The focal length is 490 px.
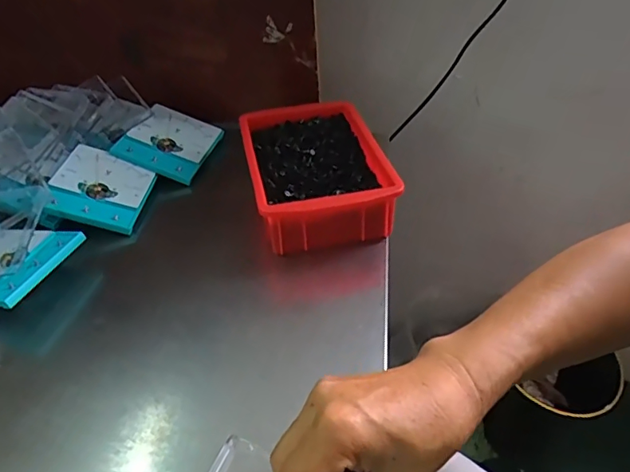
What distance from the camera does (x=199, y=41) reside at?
0.604 metres

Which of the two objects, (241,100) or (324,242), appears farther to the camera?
(241,100)

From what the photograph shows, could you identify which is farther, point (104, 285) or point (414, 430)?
point (104, 285)

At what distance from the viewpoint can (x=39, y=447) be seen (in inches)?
13.32

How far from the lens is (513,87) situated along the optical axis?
738mm

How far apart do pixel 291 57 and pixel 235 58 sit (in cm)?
7.2

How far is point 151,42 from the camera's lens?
2.022ft

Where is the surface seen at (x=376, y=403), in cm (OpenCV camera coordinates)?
(3.1, 8.4, 25.0)

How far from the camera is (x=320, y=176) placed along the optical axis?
0.519 meters

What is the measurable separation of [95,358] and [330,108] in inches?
14.44

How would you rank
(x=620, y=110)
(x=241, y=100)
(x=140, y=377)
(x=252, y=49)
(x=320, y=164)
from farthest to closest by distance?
(x=620, y=110) → (x=241, y=100) → (x=252, y=49) → (x=320, y=164) → (x=140, y=377)

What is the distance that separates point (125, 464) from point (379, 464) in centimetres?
17.9

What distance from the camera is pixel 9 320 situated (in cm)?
42.7

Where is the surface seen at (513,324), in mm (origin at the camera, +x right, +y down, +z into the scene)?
(118, 53, 292)

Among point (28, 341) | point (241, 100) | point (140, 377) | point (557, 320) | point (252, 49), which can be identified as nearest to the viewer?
point (557, 320)

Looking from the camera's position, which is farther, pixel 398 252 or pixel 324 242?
pixel 398 252

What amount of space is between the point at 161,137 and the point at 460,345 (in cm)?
45.1

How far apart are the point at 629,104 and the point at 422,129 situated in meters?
0.330

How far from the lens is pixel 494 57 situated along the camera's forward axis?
68.1cm

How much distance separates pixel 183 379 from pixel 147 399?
28 millimetres

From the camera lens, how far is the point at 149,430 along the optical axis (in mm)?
342

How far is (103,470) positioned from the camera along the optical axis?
0.322m

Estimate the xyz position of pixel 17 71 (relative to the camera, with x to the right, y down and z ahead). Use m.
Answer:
(-0.386, -0.214, 0.642)
